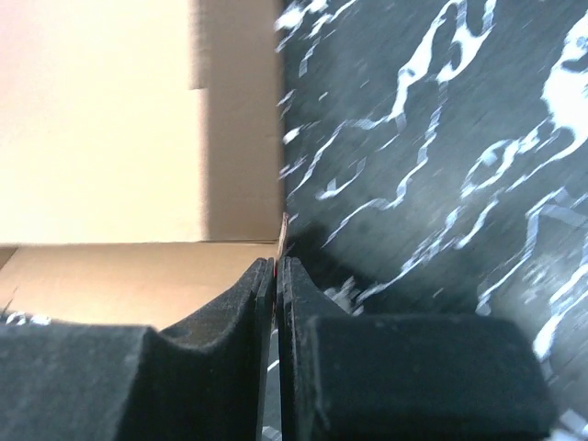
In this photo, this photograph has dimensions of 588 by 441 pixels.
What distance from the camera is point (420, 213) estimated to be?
16.2 cm

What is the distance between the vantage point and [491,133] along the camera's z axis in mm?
150

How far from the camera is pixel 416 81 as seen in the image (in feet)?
0.540

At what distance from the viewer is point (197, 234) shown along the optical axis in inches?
6.39

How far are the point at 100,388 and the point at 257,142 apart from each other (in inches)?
6.55

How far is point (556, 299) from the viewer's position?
138 mm

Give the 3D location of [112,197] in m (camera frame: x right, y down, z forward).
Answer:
(-0.087, -0.013, 0.172)

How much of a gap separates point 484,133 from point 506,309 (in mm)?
73

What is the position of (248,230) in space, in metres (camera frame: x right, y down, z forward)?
(-0.023, 0.003, 0.180)

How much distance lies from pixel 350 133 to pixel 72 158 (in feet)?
0.457

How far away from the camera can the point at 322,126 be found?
18.6 centimetres

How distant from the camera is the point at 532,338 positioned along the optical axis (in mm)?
141

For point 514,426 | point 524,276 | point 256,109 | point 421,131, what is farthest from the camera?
point 256,109

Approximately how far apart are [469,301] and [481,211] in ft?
0.126

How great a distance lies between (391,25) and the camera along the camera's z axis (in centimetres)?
17.1

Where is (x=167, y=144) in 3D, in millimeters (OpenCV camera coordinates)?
(-60, -37, 169)

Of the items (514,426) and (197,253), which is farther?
(197,253)

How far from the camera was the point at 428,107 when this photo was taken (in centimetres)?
16.2

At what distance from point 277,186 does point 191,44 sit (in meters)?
0.080

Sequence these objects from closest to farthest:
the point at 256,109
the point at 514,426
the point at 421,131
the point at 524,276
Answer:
the point at 514,426 < the point at 524,276 < the point at 421,131 < the point at 256,109

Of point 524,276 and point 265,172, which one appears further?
point 265,172

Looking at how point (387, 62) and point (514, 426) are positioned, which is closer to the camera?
point (514, 426)

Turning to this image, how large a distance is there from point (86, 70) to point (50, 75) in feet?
0.071
